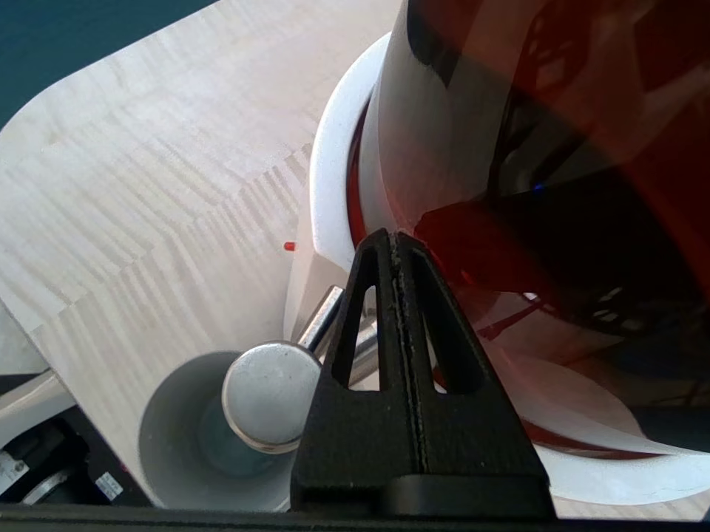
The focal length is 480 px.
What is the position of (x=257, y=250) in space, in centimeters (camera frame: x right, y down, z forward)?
(-8.3, -1.3, 39.8)

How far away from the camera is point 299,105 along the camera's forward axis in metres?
0.457

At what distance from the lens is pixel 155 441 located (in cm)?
22.0

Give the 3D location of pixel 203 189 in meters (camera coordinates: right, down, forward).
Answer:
(-0.132, -0.067, 0.410)

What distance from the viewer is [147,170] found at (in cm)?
40.8

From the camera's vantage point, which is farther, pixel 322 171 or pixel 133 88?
pixel 133 88

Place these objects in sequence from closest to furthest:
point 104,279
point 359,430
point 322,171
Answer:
1. point 359,430
2. point 322,171
3. point 104,279

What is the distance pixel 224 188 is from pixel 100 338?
157 millimetres

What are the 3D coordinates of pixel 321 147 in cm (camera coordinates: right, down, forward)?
(-1.2, -4.3, 17.2)

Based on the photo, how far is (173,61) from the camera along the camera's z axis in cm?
45.2

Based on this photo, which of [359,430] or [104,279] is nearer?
[359,430]

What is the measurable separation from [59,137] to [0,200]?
73 millimetres

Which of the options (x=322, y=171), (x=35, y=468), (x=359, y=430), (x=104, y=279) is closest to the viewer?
(x=359, y=430)

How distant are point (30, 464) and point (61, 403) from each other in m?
0.112

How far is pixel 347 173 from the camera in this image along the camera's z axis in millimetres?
171

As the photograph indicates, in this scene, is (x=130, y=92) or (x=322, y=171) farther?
(x=130, y=92)

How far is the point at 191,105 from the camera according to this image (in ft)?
1.436

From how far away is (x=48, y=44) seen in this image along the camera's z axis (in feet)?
2.598

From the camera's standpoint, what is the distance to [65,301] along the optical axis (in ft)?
1.185

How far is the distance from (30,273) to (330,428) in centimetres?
38.3

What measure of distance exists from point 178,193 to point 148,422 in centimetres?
24.4

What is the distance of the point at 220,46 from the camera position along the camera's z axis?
46.7 cm

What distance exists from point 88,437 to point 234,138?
689 millimetres
